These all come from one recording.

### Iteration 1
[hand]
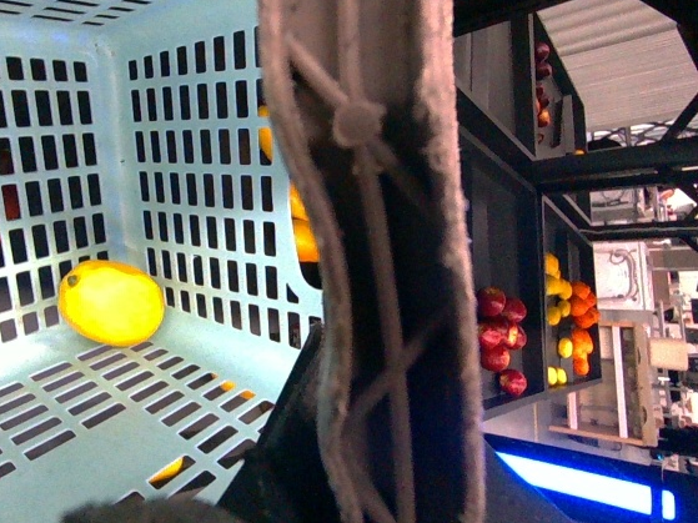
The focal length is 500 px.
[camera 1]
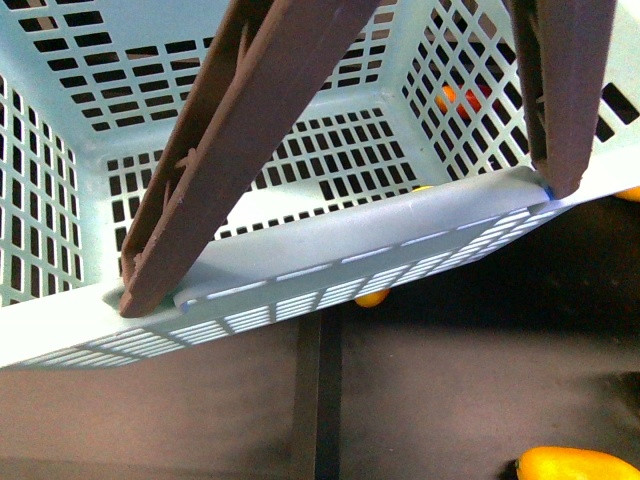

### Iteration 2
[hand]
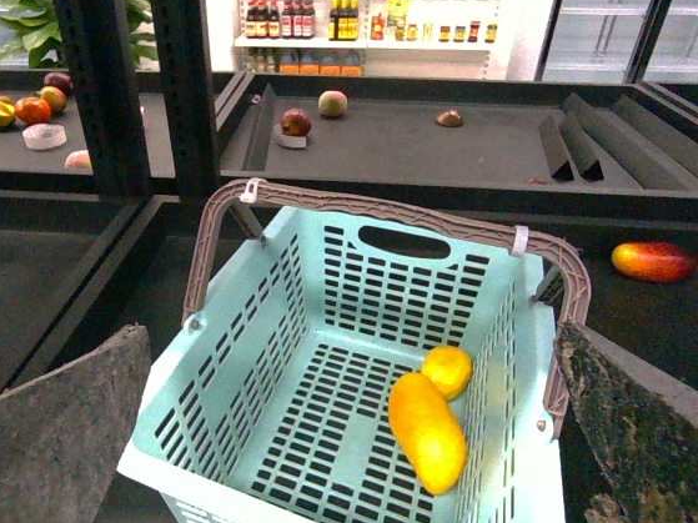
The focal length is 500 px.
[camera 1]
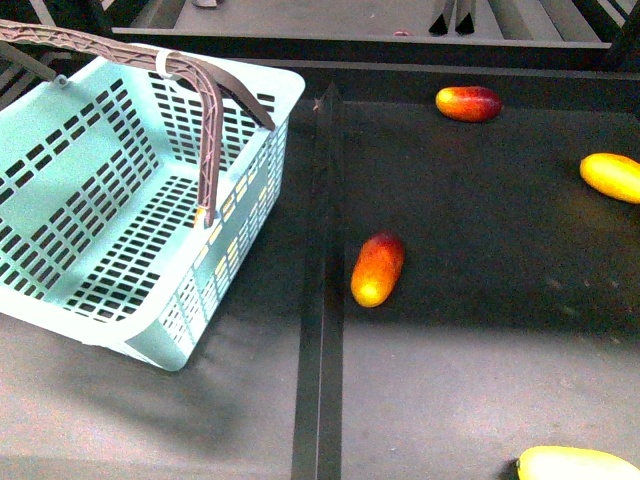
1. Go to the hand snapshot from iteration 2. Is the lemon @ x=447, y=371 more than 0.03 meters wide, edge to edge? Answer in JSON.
{"estimate": true}
